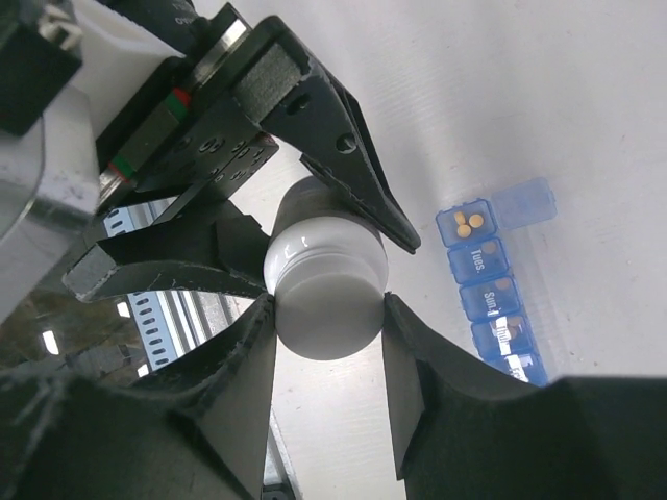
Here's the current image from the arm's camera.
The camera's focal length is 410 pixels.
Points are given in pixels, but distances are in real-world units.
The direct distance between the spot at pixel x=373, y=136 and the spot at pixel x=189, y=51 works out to 9.4 in.
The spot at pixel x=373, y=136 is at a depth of 13.0 in.
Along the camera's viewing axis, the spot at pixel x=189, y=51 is 4.2 in out.
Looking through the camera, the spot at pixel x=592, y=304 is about 11.4 in away.
